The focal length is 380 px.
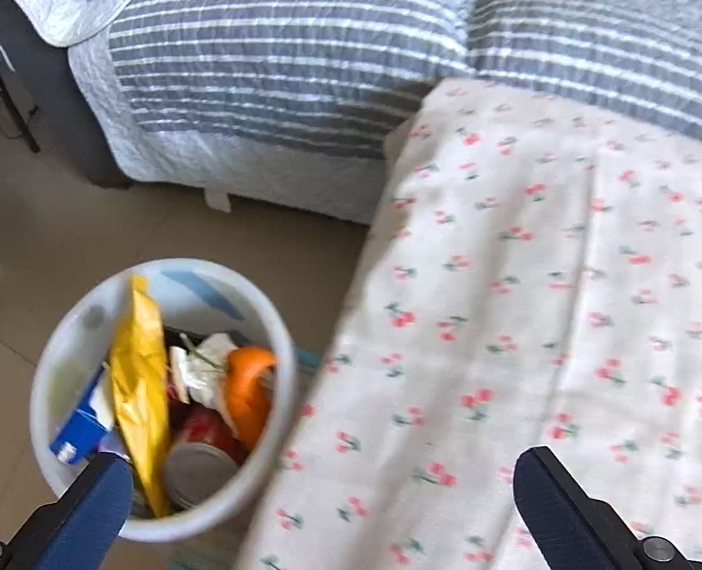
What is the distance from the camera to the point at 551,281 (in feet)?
0.77

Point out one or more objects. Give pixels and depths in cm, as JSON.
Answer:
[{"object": "blue carton", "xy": [80, 432], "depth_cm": 22.0}, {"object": "white bin", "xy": [38, 393], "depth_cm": 24.3}, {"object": "yellow wrapper", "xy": [143, 393], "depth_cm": 22.6}, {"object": "cherry-print cloth", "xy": [574, 332], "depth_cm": 21.5}]

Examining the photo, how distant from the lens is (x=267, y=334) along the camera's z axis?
0.26 m

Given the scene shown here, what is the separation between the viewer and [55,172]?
921mm

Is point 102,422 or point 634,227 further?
point 634,227

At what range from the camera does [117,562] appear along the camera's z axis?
442 mm

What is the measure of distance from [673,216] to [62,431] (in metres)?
0.41

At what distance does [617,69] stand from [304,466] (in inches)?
15.01

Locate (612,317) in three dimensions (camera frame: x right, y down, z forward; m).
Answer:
(0.143, 0.015, 0.217)

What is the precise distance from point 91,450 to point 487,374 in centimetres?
23.2

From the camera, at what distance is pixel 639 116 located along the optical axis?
12.09 inches

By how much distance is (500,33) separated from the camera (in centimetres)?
34.0

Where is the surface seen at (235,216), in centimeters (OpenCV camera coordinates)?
(-19.0, -11.5, 72.9)

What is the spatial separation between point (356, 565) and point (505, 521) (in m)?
0.07

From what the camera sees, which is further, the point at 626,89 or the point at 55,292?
the point at 55,292

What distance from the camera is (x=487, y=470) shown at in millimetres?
186

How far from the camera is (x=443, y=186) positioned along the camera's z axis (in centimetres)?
28.7

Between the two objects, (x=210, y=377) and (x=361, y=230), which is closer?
(x=210, y=377)
